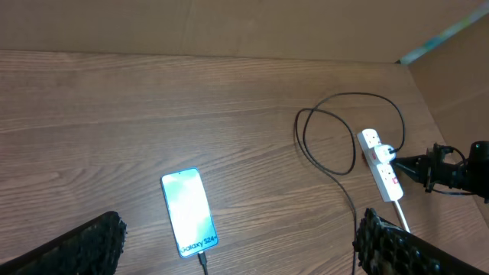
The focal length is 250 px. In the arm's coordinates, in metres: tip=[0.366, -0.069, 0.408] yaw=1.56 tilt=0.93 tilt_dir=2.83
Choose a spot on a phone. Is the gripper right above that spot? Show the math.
Phone: at (189, 211)
Where the gripper would land: (158, 241)
Offset right in the picture ≈ 0.048 m
Offset up in the picture ≈ 0.056 m
Picture right, in the arm's axes = (cos(yaw), sin(yaw)) = (cos(1.56), sin(1.56)) = (0.011, 1.000)
Picture up, in the arm's axes = (-sin(yaw), cos(yaw)) = (-1.000, 0.011)
Move = offset right × picture right + offset up × picture up = 0.048 × (0.011, 1.000) + 0.056 × (-1.000, 0.011) = (-0.055, 0.049) m
Goal = tip + move = (0.366, -0.069) + (-0.055, 0.049) = (0.311, -0.020) m
Distance to move = √((-0.055)² + 0.049²) = 0.074 m
Lined up (within 0.02 m)? 0.074 ≥ 0.02, so no
